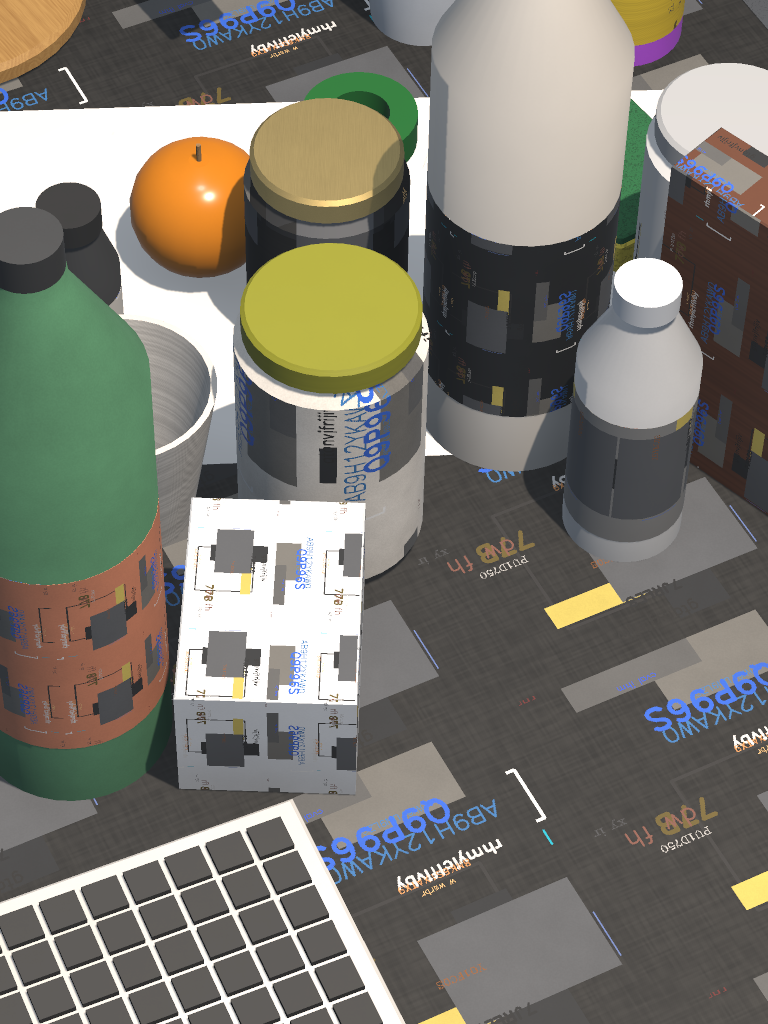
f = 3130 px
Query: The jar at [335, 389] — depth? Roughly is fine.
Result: Around 1.4 meters.
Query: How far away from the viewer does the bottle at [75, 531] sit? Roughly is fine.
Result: Around 1.2 meters.
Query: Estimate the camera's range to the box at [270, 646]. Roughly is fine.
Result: Around 1.4 meters.
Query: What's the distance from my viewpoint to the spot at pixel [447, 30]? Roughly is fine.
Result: Around 1.3 meters.
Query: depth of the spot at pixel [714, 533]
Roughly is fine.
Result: Around 1.5 meters.
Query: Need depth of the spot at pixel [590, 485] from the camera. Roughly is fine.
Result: Around 1.4 meters.
